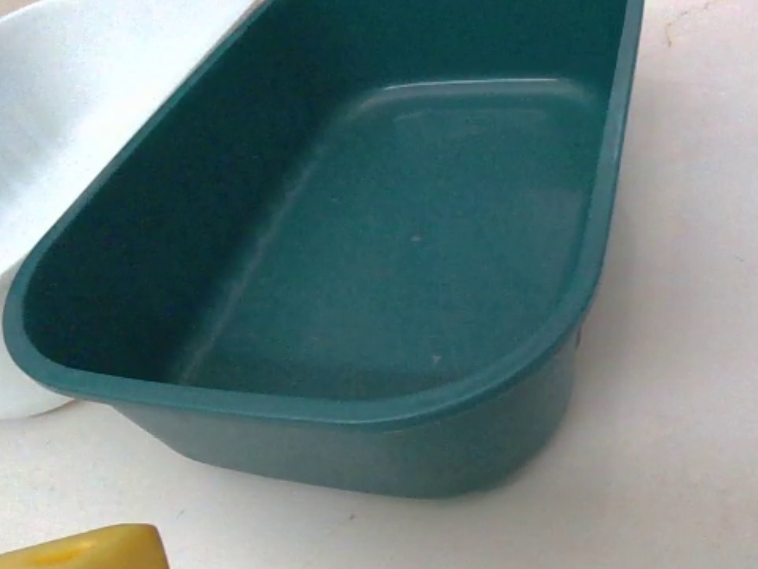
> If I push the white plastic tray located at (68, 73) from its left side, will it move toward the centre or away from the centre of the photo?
toward the centre
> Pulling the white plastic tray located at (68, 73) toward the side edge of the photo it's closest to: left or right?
left
